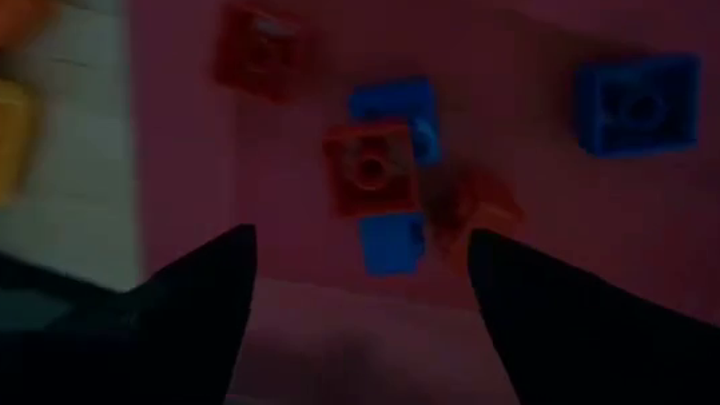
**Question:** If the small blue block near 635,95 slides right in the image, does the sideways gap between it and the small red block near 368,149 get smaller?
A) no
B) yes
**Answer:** A

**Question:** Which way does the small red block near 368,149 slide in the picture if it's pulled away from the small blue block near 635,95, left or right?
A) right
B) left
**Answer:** B

